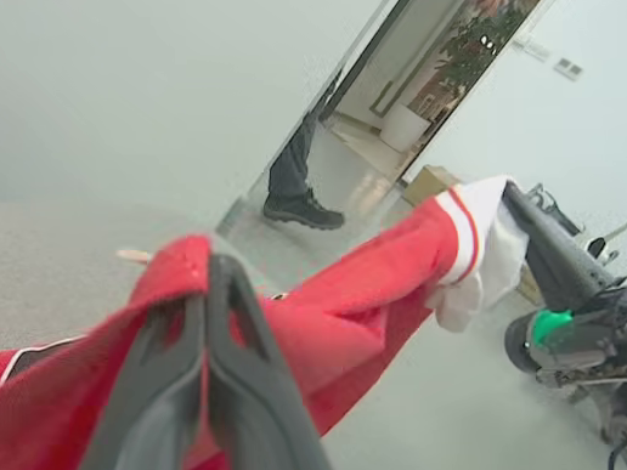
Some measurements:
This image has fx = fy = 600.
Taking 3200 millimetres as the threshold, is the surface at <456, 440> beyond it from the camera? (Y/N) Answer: N.
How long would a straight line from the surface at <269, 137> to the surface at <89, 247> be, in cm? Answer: Close to 85.8 centimetres.
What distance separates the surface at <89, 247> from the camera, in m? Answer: 0.583 metres.
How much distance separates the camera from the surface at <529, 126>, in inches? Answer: Maybe 154.6 inches.
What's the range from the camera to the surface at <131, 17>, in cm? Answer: Around 89.0 centimetres.
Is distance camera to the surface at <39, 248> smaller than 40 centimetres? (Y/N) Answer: N.
